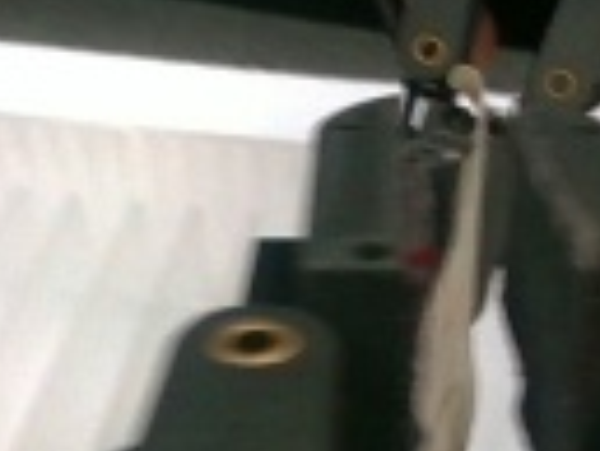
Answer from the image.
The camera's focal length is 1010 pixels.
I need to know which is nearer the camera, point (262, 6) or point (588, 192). Point (588, 192) is nearer.
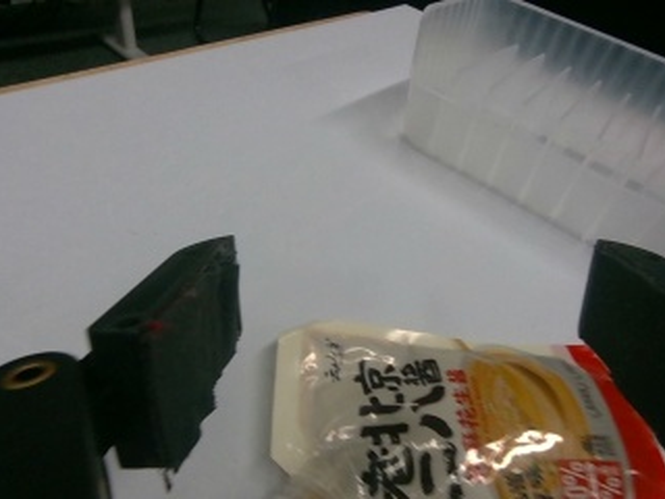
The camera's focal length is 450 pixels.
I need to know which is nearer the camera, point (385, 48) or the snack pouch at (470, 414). The snack pouch at (470, 414) is nearer.
